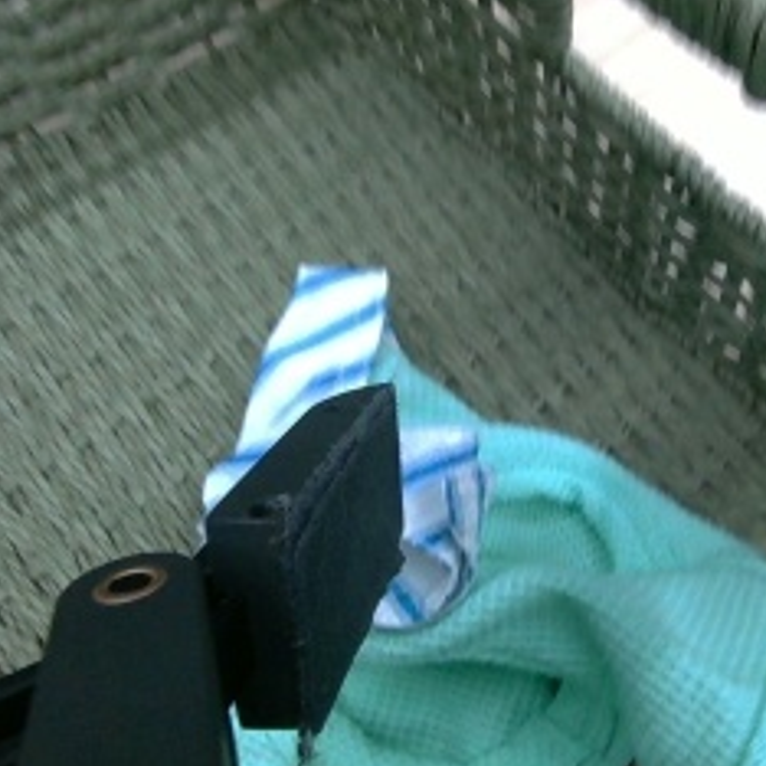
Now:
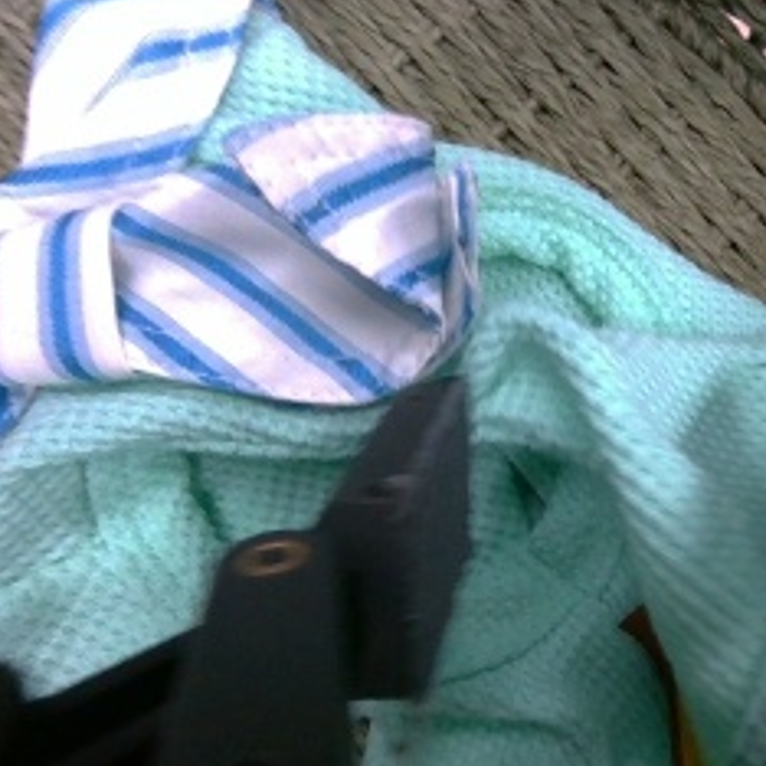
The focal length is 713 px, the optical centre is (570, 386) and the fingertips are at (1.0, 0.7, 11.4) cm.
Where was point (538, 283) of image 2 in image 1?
[560, 518]
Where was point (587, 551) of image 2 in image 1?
[589, 726]
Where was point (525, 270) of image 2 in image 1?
[552, 509]
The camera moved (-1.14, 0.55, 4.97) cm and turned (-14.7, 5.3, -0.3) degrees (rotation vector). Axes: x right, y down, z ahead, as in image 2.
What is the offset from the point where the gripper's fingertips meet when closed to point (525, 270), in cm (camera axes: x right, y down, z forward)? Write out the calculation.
Match in image 1: (552, 509)
Lens distortion: small
With the camera's turn undone = (552, 509) rotated by (14.7, -5.3, 0.3) degrees = (486, 325)
Shift in y = 325 - 270 = 55 px
Pixels from centre = 325 - 386 = -61 px
Depth = (focal length × move down - pixels from centre × move ahead) / shift = (713 × 0.55 - (-61) × 4.97) / 55 = (392.15 - (-303.17)) / 55 = 695.32 / 55 = 12.6 cm
Right of the camera = (x - centre x) × depth / focal length = (525 - 570) × 12.6 / 713 = -0.8 cm
Down from the camera = (y - centre y) × depth / focal length = (270 - 386) × 12.6 / 713 = -2.0 cm
From the fingertips = (right, down, depth) - fingertips = (-0.8, -2.0, 12.6) - (1.0, 0.7, 11.4) = (-1.8, -2.7, 1.2) cm
Between the fingers? no
